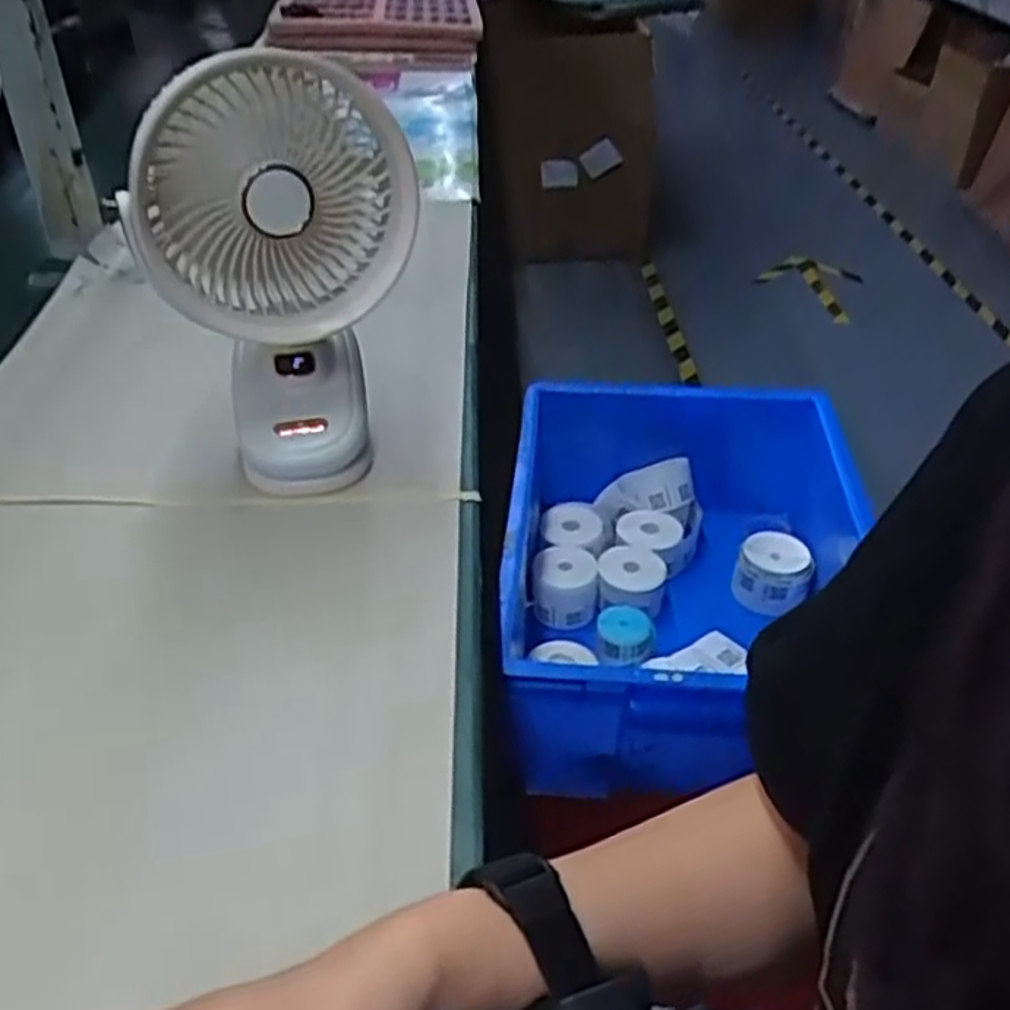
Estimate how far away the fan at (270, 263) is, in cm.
57.4
